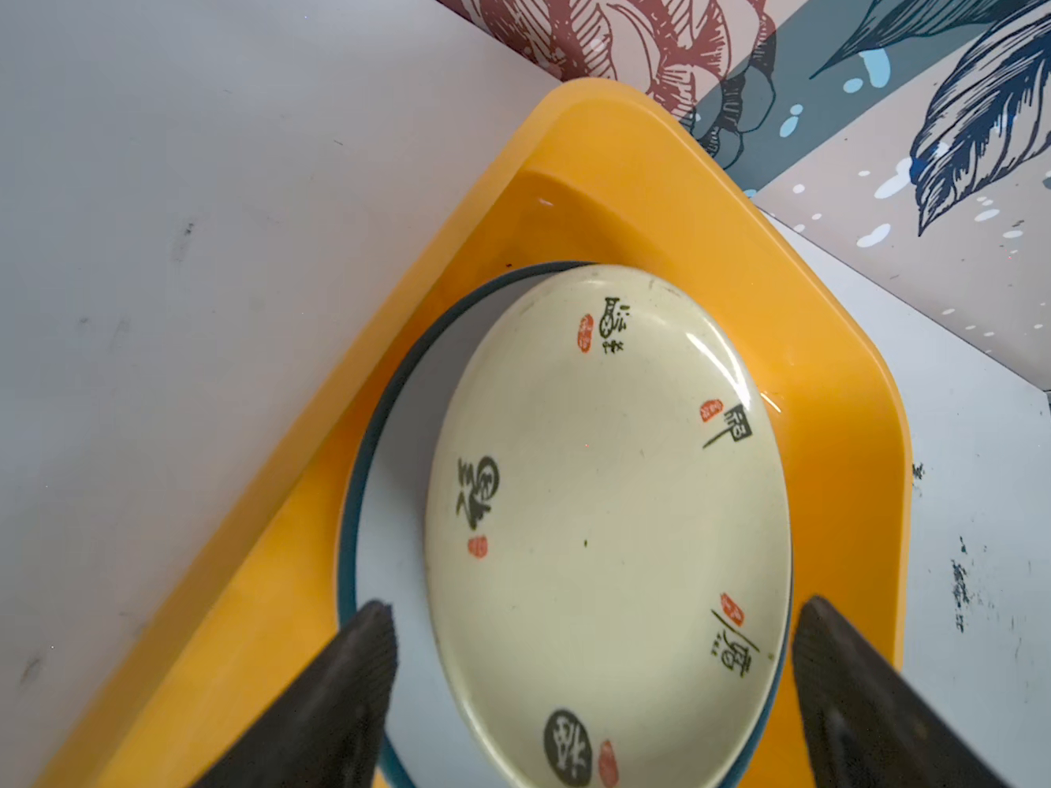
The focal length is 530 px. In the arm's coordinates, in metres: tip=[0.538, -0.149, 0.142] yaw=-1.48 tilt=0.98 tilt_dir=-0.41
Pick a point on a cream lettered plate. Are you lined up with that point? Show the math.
Cream lettered plate: at (608, 540)
Going straight down, the gripper lands at: (466, 599)
Offset right in the image ≈ 0.053 m
Offset up in the image ≈ 0.012 m
Image right, in the arm's axes = (cos(yaw), sin(yaw)) = (cos(-1.48), sin(-1.48)) = (0.091, -0.996)
Image up, in the arm's axes = (-sin(yaw), cos(yaw)) = (0.996, 0.091)
Move = offset right × image right + offset up × image up = 0.053 × (0.091, -0.996) + 0.012 × (0.996, 0.091) = (0.017, -0.052) m
New position = tip + move = (0.538, -0.149) + (0.017, -0.052) = (0.555, -0.201) m
Length of the move = √(0.017² + (-0.052)²) = 0.055 m
Lined up (within 0.02 m)? 0.055 ≥ 0.02, so no
